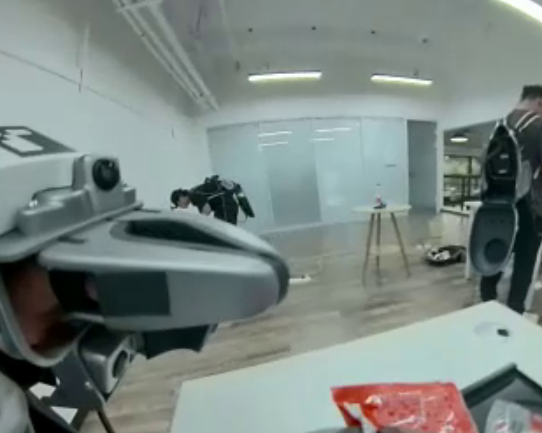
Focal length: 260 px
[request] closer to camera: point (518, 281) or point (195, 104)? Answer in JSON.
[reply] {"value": "point (518, 281)"}
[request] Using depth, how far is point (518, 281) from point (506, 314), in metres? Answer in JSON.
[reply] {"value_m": 1.3}
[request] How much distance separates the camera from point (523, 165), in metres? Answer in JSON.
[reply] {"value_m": 1.0}
